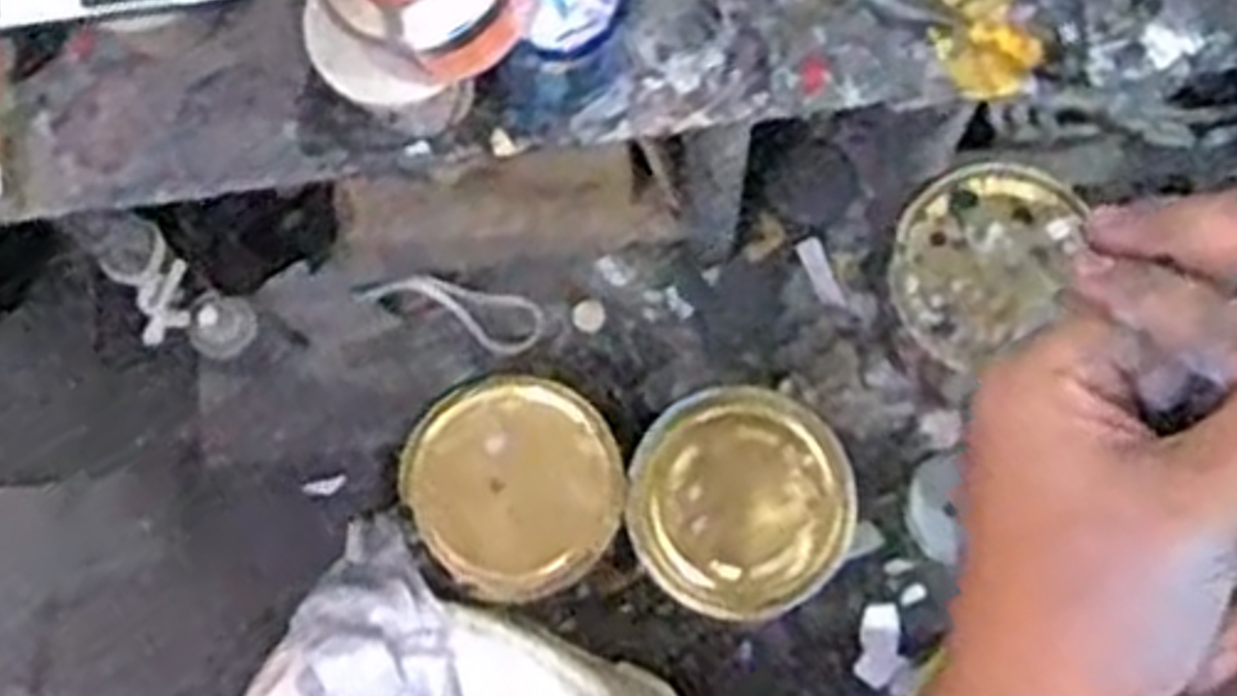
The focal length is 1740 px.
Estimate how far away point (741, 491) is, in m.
1.256
